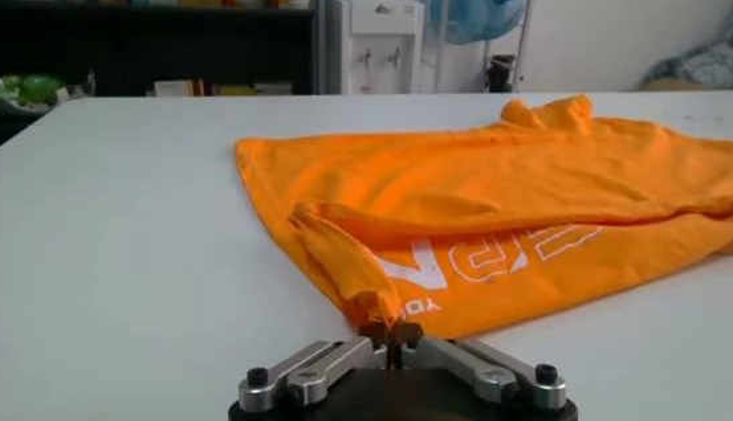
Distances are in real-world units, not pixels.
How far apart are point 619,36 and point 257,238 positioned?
2.409m

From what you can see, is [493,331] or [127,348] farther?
[493,331]

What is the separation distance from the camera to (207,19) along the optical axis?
5.488 ft

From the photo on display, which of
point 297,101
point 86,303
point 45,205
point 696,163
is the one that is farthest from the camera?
point 297,101

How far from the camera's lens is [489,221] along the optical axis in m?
0.302

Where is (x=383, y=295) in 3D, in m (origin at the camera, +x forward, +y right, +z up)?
(0.253, 0.010, -0.050)

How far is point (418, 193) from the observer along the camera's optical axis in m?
0.362

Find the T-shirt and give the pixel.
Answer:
(509, 215)

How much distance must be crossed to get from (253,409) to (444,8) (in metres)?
1.701

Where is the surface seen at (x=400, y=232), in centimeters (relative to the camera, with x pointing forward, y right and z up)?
(29.0, 2.3, -1.5)

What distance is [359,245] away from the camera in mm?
268

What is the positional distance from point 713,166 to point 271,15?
1.412 meters

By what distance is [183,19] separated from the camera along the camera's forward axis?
165.7cm

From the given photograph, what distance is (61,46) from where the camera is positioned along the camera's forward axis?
1.611 metres

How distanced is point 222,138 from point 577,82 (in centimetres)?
218.7

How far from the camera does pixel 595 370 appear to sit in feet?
0.715

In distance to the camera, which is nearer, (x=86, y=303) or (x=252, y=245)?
(x=86, y=303)

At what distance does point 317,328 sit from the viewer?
0.236 meters
